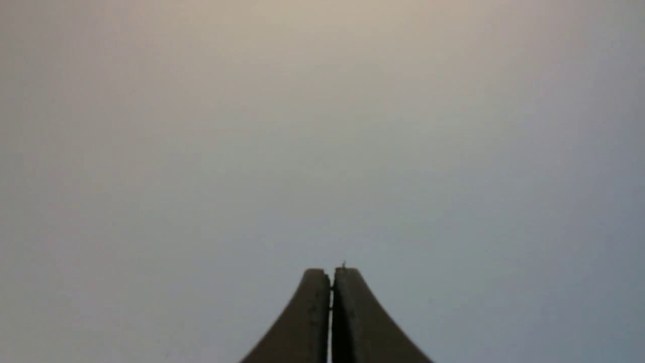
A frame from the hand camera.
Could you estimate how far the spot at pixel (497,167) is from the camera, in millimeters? about 452 millimeters
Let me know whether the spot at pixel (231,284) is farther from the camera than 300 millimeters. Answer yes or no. yes
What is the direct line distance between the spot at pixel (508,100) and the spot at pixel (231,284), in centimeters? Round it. about 32 centimeters
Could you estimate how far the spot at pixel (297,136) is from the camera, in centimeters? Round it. about 44 centimeters
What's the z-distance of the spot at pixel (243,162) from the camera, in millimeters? about 440 millimeters
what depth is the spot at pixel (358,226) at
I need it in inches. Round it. about 18 inches
